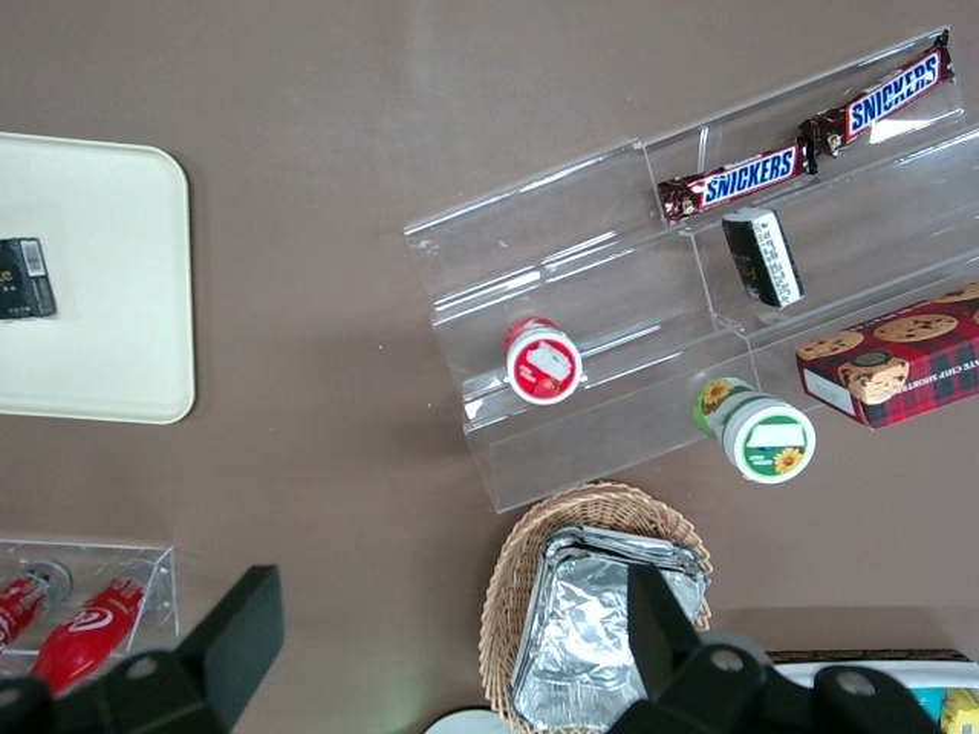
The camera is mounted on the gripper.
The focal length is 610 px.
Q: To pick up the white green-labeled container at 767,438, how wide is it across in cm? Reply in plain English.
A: 4.7 centimetres
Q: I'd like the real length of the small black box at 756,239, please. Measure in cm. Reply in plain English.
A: 7.7 centimetres or so.
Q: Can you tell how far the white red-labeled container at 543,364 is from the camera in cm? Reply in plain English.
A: Somewhere near 40.8 centimetres.
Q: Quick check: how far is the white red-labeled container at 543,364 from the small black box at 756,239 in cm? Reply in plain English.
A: It comes to 17.8 centimetres.
